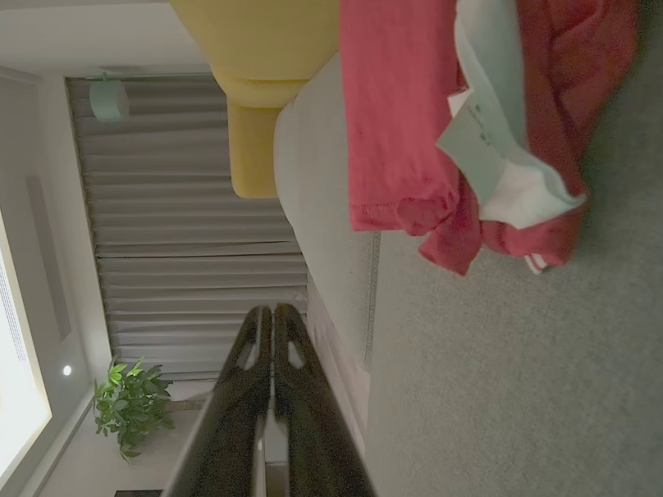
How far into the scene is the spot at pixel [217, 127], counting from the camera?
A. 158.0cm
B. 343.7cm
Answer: B.
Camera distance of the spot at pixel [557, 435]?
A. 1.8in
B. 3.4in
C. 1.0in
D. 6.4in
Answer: D.
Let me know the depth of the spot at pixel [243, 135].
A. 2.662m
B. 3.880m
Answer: A.
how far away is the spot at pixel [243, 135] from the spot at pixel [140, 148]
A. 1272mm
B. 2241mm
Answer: A.
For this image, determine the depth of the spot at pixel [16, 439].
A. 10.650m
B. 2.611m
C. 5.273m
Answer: B.
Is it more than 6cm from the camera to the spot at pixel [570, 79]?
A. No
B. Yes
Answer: B.
